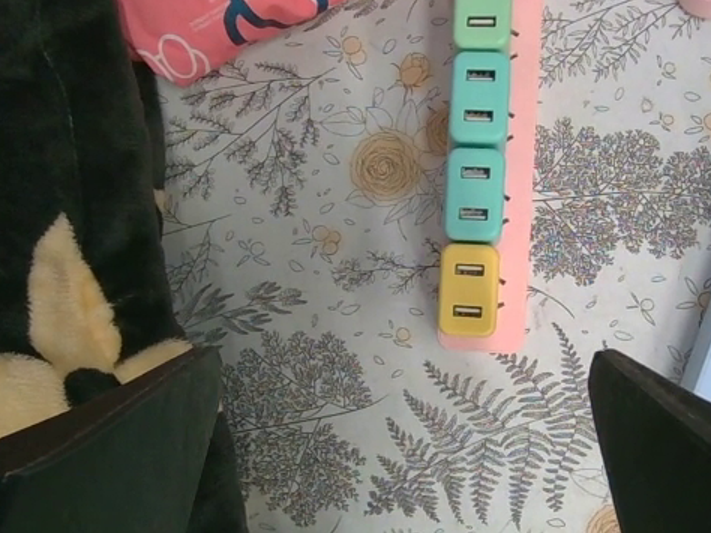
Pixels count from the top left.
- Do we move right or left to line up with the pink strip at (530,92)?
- Right.
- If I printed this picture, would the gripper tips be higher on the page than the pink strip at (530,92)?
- No.
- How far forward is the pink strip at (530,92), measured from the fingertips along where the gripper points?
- 7.8 inches.
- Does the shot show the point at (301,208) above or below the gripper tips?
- Above.
